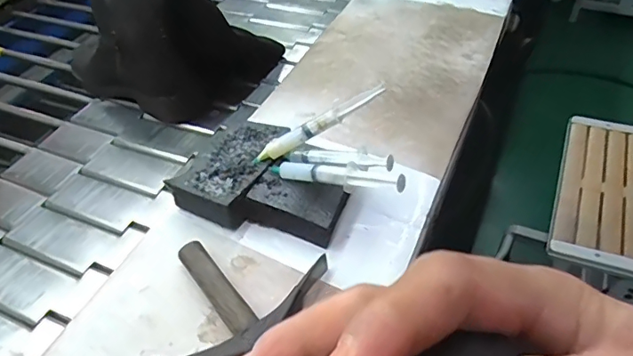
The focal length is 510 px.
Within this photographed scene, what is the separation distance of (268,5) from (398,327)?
96.8 cm

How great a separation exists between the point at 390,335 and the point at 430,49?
675 mm

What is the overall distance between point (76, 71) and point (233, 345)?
0.627 m

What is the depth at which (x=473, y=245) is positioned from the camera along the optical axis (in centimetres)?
138.2

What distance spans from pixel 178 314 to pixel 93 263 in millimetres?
169

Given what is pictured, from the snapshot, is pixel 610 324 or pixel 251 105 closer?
pixel 610 324

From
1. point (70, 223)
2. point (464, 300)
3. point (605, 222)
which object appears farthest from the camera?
point (605, 222)

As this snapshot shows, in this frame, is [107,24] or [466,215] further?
[466,215]

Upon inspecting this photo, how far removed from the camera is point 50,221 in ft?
1.957

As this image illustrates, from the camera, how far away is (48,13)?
1054 mm

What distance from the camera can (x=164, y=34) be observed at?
0.641 meters

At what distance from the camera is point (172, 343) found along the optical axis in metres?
0.413

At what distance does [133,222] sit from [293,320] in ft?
1.584

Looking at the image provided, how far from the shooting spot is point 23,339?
1.584 feet

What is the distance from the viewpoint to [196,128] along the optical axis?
28.20 inches

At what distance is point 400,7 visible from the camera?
820 mm

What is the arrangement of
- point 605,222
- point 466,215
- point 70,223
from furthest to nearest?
point 466,215, point 605,222, point 70,223

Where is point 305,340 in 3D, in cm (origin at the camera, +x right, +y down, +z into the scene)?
(-0.3, 4.7, 14.5)

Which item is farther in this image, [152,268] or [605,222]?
[605,222]

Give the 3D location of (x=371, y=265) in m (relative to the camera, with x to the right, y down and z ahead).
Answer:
(0.051, 0.081, 0.467)

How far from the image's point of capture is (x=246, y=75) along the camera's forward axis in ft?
2.545

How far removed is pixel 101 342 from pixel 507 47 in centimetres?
136.2

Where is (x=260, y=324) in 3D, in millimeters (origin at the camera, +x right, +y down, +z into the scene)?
(-45, 117, 403)
